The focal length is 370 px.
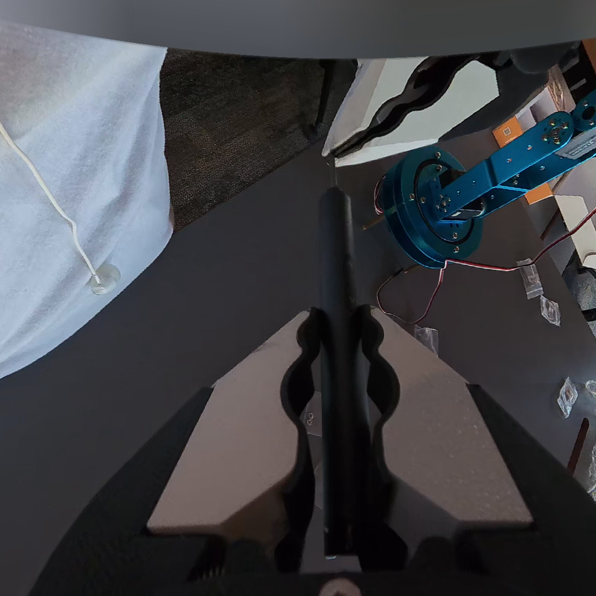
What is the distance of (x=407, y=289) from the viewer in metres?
0.429

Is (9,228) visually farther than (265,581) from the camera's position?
Yes

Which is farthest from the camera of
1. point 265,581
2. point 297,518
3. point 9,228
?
point 9,228

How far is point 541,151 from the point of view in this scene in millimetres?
268

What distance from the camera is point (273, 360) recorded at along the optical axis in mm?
104

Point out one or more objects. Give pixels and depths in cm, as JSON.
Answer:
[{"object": "black screwdriver", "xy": [336, 285], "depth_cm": 15.1}]

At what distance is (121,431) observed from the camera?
0.886 ft

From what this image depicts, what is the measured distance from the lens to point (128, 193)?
24.2 centimetres

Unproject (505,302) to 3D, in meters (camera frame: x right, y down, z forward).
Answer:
(0.306, 0.008, 0.513)

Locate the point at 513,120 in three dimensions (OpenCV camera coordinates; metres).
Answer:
(0.647, -0.519, 1.101)

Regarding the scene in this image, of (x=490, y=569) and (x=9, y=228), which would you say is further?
(x=9, y=228)

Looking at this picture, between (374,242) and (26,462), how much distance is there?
352mm

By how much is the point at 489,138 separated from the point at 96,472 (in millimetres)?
664

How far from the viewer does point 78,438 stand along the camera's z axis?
0.259m

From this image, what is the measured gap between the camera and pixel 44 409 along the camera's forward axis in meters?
0.256

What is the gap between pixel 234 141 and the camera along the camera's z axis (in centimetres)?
156.3

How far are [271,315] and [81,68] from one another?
0.686 feet

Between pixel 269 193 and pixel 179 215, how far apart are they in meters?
1.082
